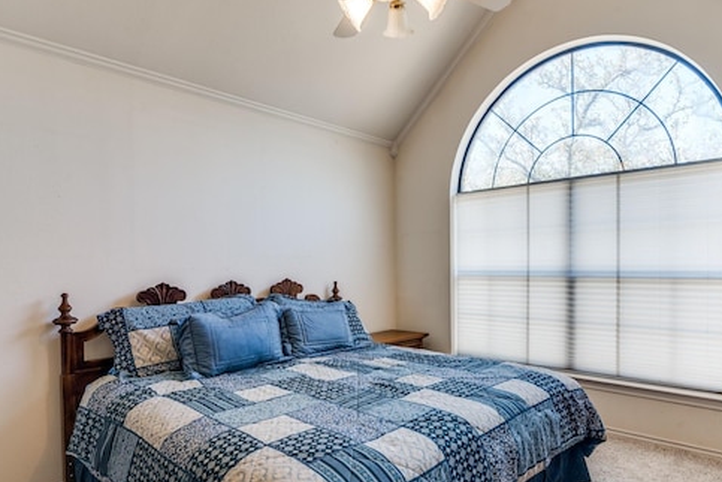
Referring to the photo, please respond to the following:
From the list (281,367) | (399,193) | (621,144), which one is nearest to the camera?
(281,367)

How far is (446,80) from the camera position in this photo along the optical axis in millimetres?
4032

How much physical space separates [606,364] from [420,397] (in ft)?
6.28

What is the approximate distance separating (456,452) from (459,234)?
262 cm

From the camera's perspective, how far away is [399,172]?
4428 millimetres

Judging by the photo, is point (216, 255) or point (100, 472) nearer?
point (100, 472)

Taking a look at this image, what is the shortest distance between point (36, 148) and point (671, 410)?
13.2ft

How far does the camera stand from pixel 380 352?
3004 millimetres

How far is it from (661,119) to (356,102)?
88.2 inches

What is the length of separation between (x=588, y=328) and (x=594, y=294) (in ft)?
0.85

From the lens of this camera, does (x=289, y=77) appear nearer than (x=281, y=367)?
No

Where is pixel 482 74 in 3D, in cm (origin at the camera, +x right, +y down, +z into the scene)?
(100, -136, 378)

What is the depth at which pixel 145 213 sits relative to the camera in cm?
295

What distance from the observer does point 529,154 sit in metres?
3.59

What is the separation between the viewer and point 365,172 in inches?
167

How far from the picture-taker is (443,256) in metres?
4.02

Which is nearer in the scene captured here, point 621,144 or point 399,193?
point 621,144

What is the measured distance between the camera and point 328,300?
12.6ft

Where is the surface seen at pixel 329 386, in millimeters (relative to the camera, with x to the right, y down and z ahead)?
(-145, 698, 2178)

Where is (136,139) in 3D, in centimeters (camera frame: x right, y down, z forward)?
(-135, -60, 295)

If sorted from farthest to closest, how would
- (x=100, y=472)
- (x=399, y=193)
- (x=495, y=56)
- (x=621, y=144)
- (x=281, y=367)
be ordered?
(x=399, y=193), (x=495, y=56), (x=621, y=144), (x=281, y=367), (x=100, y=472)

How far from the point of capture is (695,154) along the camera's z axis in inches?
110

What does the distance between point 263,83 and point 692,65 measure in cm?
282
